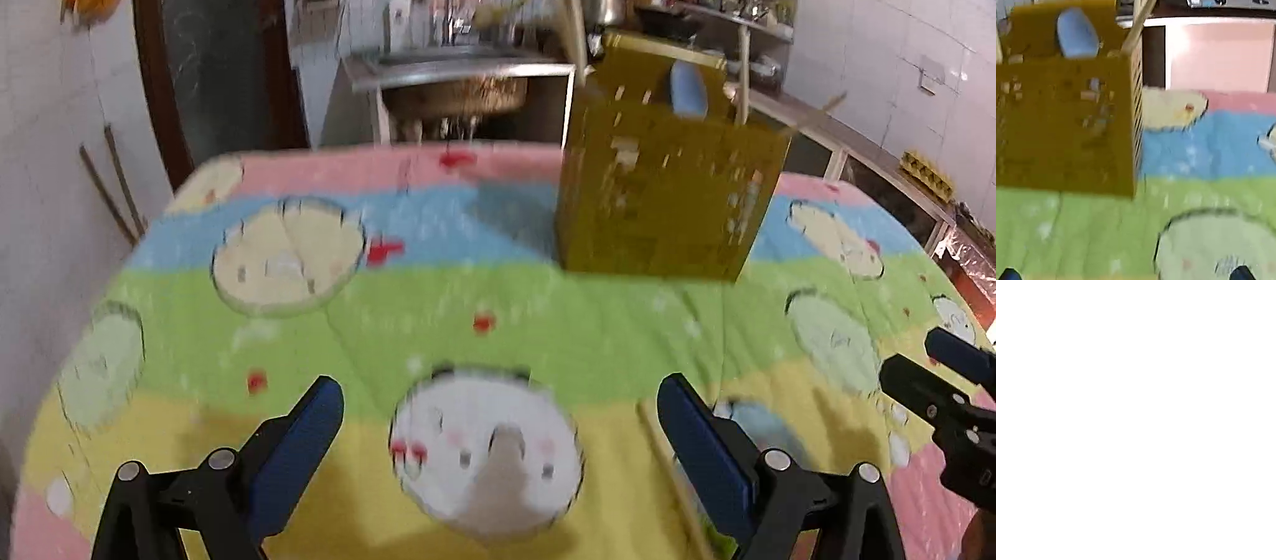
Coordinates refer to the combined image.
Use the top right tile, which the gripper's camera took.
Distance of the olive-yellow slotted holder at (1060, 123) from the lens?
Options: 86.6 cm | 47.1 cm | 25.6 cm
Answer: 25.6 cm
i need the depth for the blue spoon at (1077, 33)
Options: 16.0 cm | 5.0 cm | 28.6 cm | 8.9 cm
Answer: 28.6 cm
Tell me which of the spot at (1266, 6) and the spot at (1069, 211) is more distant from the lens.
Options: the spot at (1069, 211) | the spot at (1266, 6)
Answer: the spot at (1266, 6)
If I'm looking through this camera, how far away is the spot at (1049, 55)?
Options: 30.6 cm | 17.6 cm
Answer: 30.6 cm
